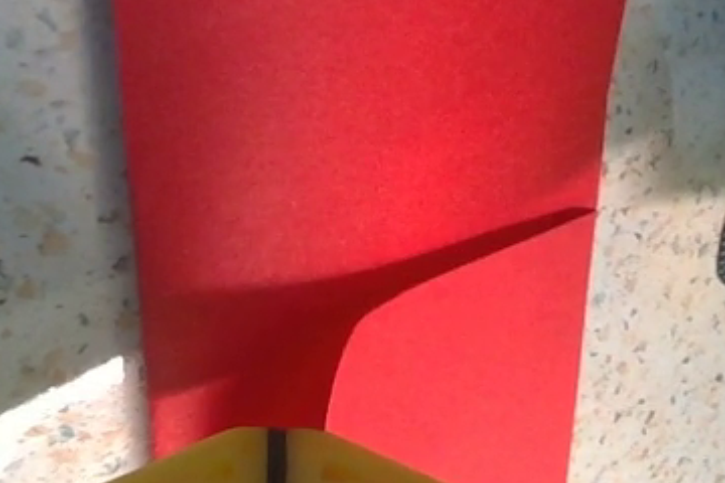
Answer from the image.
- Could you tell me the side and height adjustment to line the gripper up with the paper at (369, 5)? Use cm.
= 1.2 to the right, 4.5 up
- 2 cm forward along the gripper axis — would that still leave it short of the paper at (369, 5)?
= Yes
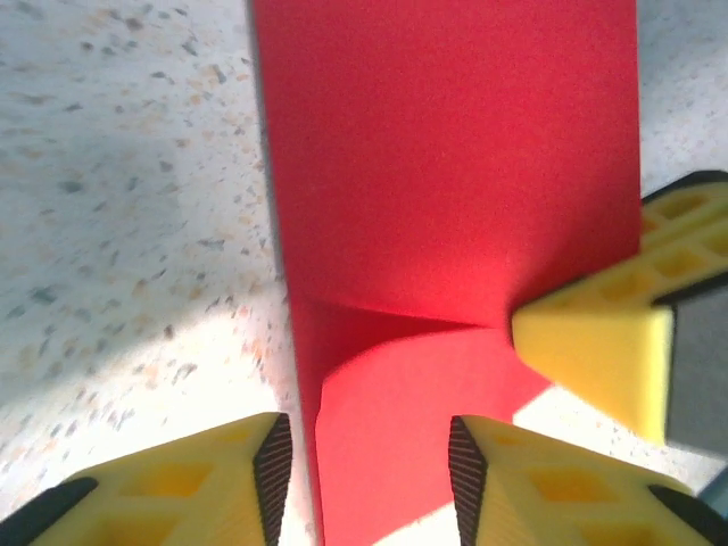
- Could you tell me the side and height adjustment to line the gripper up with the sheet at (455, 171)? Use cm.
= 2.3 to the right, 4.2 up
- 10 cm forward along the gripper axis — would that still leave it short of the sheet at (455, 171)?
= No
